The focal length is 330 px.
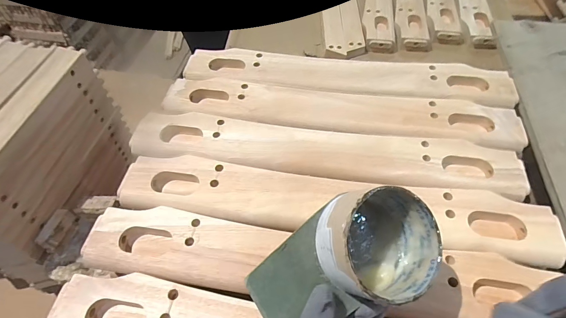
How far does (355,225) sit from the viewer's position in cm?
27.5

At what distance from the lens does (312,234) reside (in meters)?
0.259

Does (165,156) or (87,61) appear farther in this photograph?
(87,61)

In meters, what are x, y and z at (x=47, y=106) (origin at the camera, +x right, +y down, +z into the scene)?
(-0.344, -0.076, 0.476)

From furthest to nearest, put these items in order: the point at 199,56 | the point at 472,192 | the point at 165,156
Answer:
1. the point at 199,56
2. the point at 165,156
3. the point at 472,192

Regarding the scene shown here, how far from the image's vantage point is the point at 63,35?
5.602 feet

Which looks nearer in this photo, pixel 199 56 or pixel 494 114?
pixel 494 114

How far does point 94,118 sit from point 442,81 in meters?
0.575

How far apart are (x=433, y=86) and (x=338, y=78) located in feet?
0.466

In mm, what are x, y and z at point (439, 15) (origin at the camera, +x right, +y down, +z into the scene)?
(381, -349, 791)

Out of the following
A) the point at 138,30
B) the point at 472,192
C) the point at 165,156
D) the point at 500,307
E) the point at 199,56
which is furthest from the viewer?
the point at 138,30

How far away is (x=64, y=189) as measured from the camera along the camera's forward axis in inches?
20.60

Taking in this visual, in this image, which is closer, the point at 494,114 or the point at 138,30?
the point at 494,114

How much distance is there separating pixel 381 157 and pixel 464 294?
172mm

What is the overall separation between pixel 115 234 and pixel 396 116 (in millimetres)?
380

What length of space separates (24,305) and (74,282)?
368mm

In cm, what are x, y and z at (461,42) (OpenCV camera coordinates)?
(41.5, -27.1, 75.9)

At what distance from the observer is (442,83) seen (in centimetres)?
48.8

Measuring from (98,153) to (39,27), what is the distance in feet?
5.294

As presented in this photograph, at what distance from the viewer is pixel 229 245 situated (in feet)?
1.132

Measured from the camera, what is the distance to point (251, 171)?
0.403 metres

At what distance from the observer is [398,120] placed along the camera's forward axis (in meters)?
0.444

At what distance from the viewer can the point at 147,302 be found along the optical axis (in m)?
0.318
